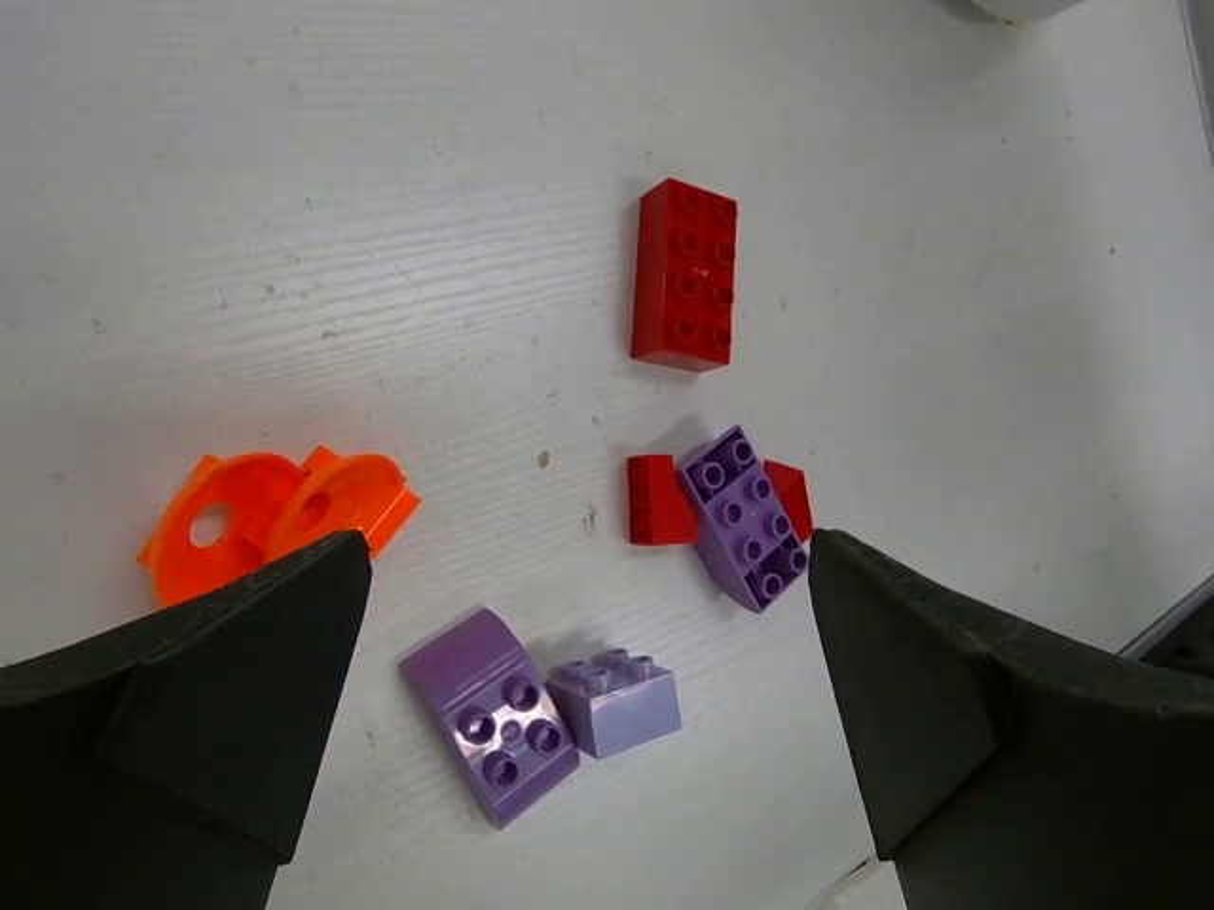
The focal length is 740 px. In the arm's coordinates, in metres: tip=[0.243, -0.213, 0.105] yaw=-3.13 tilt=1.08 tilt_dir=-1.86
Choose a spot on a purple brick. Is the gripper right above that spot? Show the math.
Purple brick: pixel (478, 683)
Where the gripper would land: (444, 549)
Offset right in the picture ≈ 0.007 m
Offset up in the picture ≈ -0.039 m
Picture right, in the arm's axes = (cos(yaw), sin(yaw)) = (cos(-3.13), sin(-3.13)) = (-1.000, -0.012)
Picture up, in the arm's axes = (-sin(yaw), cos(yaw)) = (0.012, -1.000)
Move = offset right × picture right + offset up × picture up = 0.007 × (-1.000, -0.012) + (-0.039) × (0.012, -1.000) = (-0.007, 0.039) m
Goal = tip + move = (0.243, -0.213) + (-0.007, 0.039) = (0.236, -0.174) m
Length of the move = √((-0.007)² + 0.039²) = 0.040 m
Lined up (within 0.02 m)? 0.040 ≥ 0.02, so no
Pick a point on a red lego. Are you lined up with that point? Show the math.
Red lego: pixel (689, 222)
Where the gripper would land: (444, 549)
Offset right in the picture ≈ 0.080 m
Offset up in the picture ≈ 0.116 m
Picture right, in the arm's axes = (cos(yaw), sin(yaw)) = (cos(-3.13), sin(-3.13)) = (-1.000, -0.012)
Picture up, in the arm's axes = (-sin(yaw), cos(yaw)) = (0.012, -1.000)
Move = offset right × picture right + offset up × picture up = 0.080 × (-1.000, -0.012) + 0.116 × (0.012, -1.000) = (-0.079, -0.117) m
Goal = tip + move = (0.243, -0.213) + (-0.079, -0.117) = (0.164, -0.330) m
Length of the move = √((-0.079)² + (-0.117)²) = 0.141 m
Lined up (within 0.02 m)? 0.141 ≥ 0.02, so no
